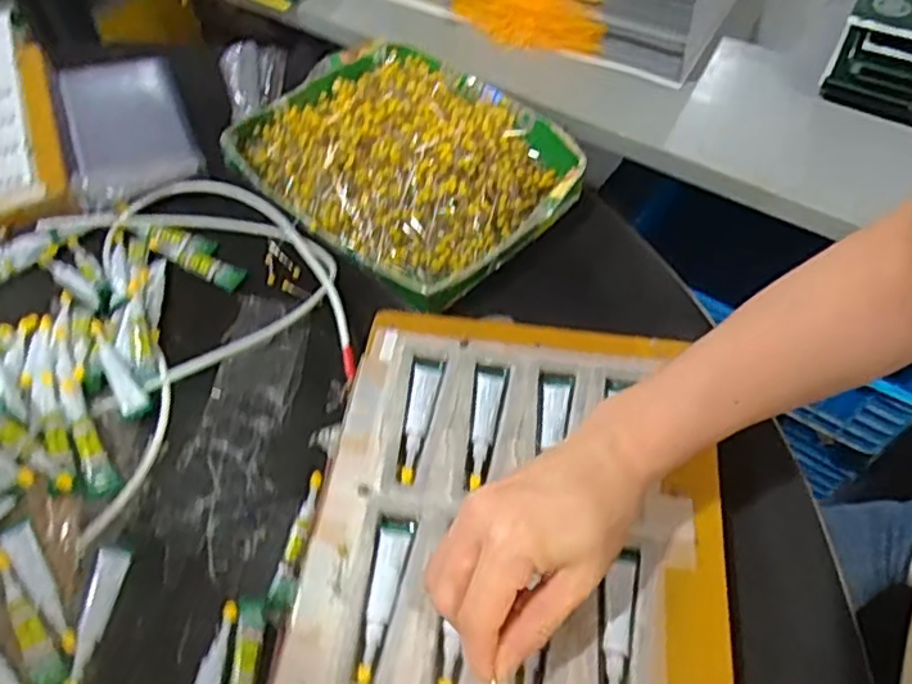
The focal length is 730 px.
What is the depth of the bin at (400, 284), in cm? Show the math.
Edge pixels: (310, 73), (526, 248)
Actual size ~ 22.9 cm
Size in pixels = sqrt((526 - 310)**2 + (248 - 73)**2) = 278 px
Depth = focal length * actual size / size in pixels = 730 * 22.9 / 278 = 60.1 cm
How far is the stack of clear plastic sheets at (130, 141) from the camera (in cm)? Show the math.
Edge pixels: (103, 63), (125, 202)
Actual size ~ 12.4 cm
Size in pixels = sqrt((125 - 103)**2 + (202 - 63)**2) = 141 px
Depth = focal length * actual size / size in pixels = 730 * 12.4 / 141 = 64.2 cm
